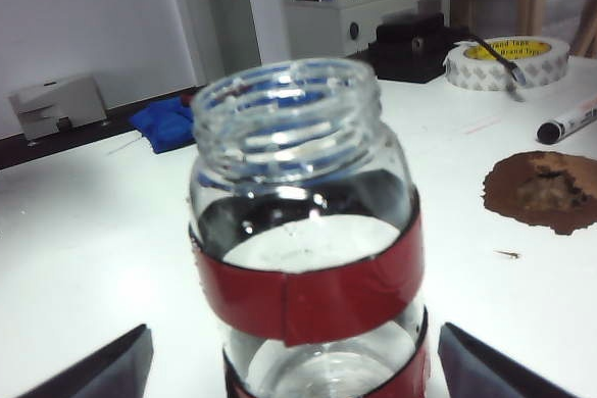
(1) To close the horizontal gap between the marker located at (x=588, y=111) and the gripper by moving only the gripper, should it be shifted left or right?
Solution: right
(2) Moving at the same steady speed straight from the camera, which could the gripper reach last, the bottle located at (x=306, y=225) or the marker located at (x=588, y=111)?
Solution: the marker
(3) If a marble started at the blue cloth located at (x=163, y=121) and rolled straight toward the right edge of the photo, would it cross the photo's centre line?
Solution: yes
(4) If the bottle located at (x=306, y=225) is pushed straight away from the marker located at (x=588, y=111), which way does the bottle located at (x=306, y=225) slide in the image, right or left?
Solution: left
